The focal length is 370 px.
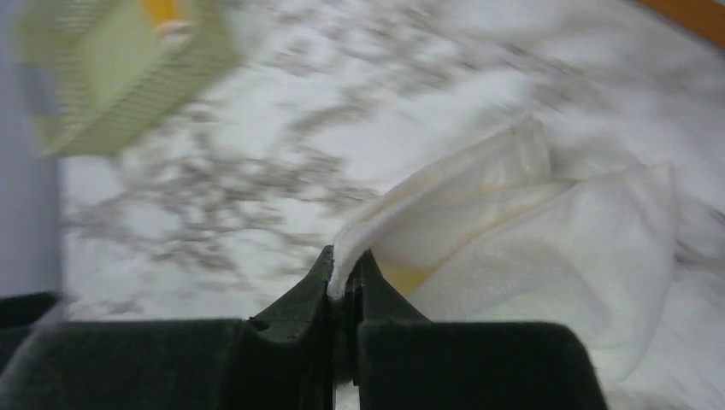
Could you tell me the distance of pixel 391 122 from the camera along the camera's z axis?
0.369 m

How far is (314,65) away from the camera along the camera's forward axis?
0.404 metres

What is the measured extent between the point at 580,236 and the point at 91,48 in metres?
0.695

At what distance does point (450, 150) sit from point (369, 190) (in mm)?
90

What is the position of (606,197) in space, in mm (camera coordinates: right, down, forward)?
(184, -8, 280)

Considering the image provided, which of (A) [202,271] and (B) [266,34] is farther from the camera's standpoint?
(A) [202,271]

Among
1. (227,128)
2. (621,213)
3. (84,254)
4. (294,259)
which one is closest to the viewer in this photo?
(621,213)

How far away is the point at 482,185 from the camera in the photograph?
0.948 ft

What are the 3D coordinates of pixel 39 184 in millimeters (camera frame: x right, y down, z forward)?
(-530, -37, 596)

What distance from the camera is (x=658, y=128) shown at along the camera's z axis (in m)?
0.281

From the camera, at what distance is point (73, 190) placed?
0.582 metres

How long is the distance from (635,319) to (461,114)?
21.7cm

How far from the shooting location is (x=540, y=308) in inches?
11.43

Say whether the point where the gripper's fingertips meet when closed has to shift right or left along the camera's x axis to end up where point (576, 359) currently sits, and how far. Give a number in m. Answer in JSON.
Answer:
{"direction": "right", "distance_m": 0.025}

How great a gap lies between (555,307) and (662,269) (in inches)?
3.20

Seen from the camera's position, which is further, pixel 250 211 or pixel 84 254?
pixel 84 254

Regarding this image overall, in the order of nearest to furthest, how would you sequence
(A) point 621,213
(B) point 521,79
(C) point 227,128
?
1. (A) point 621,213
2. (B) point 521,79
3. (C) point 227,128

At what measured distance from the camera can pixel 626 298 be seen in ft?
0.921

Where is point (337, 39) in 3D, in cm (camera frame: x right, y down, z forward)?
(-3.0, -17.9, 39.3)

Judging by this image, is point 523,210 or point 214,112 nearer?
point 523,210

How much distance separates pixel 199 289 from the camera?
473 millimetres

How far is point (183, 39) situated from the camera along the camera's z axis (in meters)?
0.372

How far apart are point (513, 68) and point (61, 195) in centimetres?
71.8

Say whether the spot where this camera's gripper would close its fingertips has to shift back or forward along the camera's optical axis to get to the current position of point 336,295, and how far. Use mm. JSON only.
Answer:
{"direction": "back", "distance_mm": 50}

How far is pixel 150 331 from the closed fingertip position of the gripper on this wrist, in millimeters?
117

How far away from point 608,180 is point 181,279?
490 mm

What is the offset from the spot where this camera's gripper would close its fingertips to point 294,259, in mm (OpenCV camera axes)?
(-72, 39, 265)
